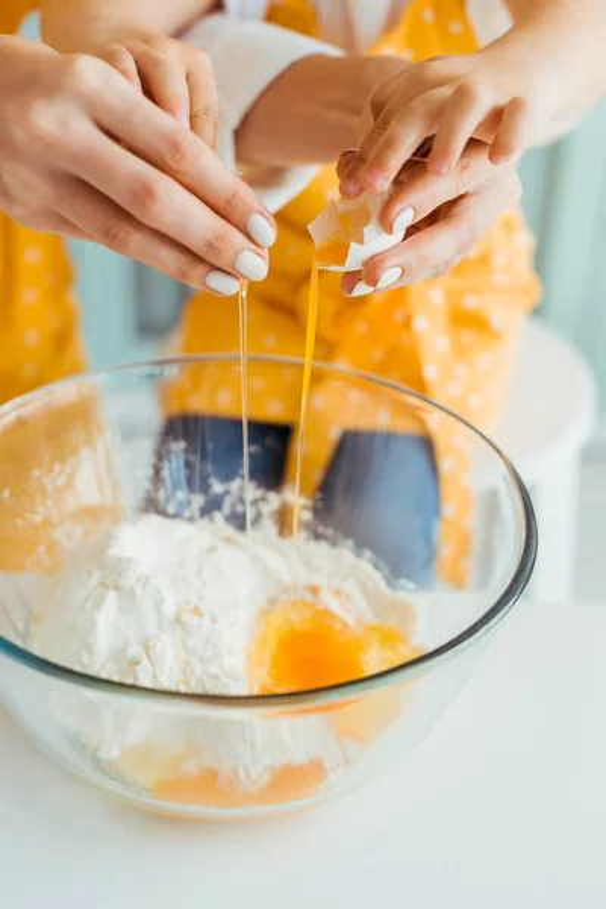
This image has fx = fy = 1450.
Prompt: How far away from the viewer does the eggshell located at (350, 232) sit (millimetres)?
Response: Around 651 millimetres.

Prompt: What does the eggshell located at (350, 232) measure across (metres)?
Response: Probably around 0.040 metres.

